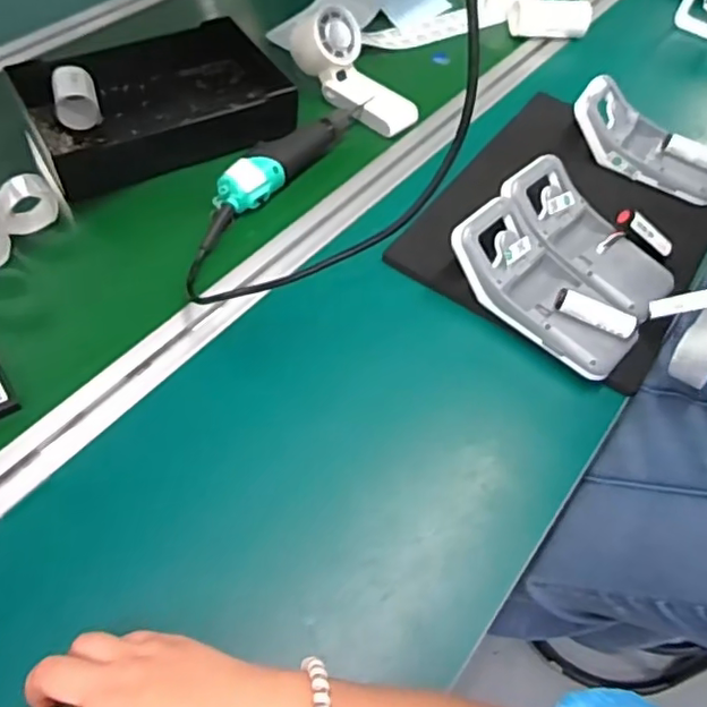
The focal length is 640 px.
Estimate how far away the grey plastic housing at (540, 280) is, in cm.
55.2
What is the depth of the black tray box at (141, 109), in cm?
69.5
